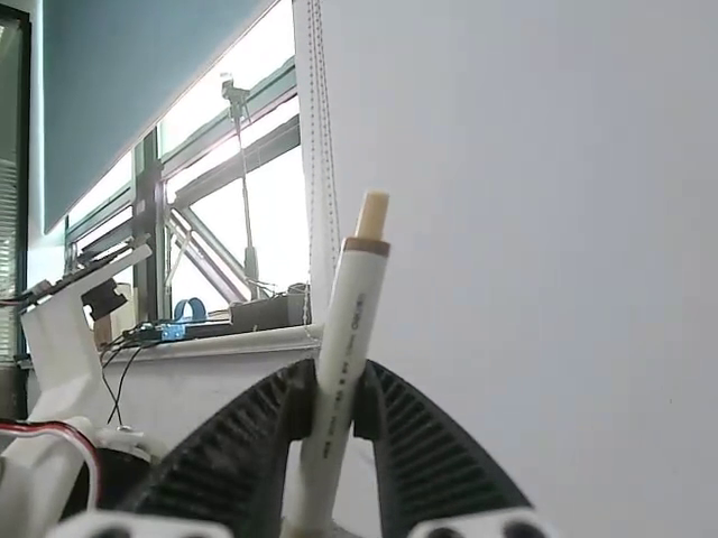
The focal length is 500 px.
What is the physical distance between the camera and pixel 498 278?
561mm

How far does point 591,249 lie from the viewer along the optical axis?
0.489 m

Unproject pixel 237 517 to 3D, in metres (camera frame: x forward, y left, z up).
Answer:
(0.080, 0.021, -0.039)

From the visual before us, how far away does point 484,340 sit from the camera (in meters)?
0.566

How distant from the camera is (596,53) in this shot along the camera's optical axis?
497 mm

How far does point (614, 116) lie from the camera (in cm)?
48.1

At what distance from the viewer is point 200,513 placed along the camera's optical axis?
0.079m

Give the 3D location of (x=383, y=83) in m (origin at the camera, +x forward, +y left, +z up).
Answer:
(0.700, -0.021, 0.257)

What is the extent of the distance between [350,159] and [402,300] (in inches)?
9.02

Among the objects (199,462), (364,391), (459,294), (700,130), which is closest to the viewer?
(199,462)

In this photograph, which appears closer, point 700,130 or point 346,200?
point 700,130

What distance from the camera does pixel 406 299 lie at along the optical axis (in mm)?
656

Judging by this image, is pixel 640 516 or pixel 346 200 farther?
pixel 346 200

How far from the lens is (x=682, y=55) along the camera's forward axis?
0.440 m

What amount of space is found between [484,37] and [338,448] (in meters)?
0.577

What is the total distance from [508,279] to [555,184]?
0.111 m

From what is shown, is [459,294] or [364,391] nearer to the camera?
[364,391]

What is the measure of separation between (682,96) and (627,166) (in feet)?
0.231

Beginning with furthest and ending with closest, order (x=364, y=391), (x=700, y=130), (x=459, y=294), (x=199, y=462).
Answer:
1. (x=459, y=294)
2. (x=700, y=130)
3. (x=364, y=391)
4. (x=199, y=462)

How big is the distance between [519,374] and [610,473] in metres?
0.119

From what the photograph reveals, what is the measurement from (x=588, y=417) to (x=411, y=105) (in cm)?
42.8

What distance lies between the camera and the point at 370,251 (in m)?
0.122

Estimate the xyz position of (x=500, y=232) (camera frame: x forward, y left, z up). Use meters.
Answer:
(0.561, -0.147, 0.041)
